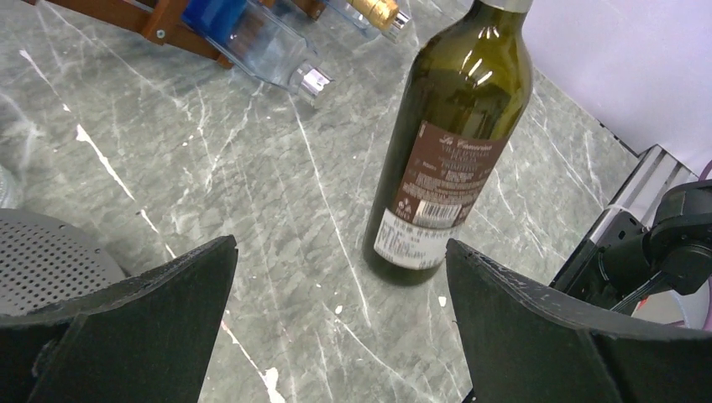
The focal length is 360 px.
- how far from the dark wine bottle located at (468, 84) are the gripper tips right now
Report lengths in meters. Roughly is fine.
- Roughly 0.12m
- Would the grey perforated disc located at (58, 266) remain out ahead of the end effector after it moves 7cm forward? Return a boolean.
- False
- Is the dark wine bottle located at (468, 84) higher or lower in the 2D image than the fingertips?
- Higher
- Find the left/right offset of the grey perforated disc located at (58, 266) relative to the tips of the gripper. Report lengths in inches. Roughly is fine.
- Left by 7in
